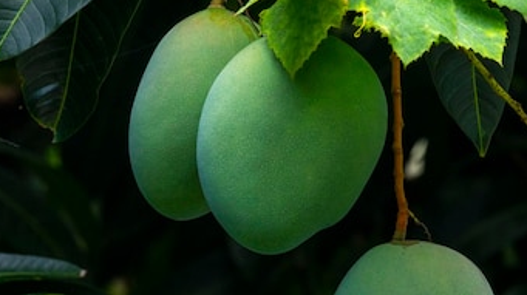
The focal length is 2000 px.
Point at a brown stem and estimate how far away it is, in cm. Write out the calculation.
Position in the image: (397, 149)
Endpoints: (393, 51), (402, 240)
Size in pixels = √((402 − 393)² + (240 − 51)²) = 189 px
Real size ≈ 9.0 cm
Distance from the camera = focal length × real size / size in pixels = 2000 × 9.0 / 189 = 95.2 cm
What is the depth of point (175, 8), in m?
1.285
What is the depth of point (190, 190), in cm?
96.9
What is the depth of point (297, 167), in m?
0.896
